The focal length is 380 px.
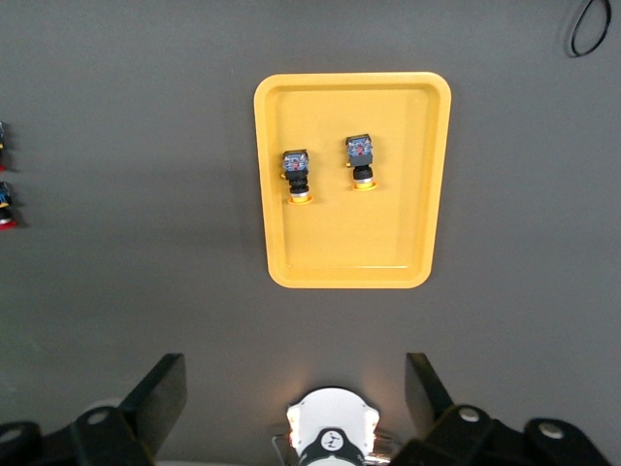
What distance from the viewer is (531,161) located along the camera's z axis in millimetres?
557

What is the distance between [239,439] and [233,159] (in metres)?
0.642

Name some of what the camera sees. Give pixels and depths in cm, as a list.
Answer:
- yellow tray (348, 252): 63.3 cm

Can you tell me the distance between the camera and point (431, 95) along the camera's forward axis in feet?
1.701

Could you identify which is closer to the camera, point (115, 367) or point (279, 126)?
point (279, 126)

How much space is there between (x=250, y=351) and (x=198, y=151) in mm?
396

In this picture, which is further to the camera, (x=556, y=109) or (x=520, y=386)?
(x=520, y=386)

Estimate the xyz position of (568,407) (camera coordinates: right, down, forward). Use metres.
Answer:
(0.521, 0.353, 0.760)

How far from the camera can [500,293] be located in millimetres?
655

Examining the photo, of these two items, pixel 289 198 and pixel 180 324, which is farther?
pixel 180 324

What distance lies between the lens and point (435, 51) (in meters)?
0.502

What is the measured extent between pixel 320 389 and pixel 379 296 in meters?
0.244

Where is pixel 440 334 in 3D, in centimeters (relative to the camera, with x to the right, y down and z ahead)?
(23.7, 18.7, 69.8)

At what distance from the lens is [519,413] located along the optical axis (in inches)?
30.48

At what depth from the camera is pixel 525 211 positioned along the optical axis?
1.936 ft

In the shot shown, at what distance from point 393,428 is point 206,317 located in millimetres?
471

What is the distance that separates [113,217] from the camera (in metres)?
0.628

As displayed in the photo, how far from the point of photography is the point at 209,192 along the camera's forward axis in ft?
1.971
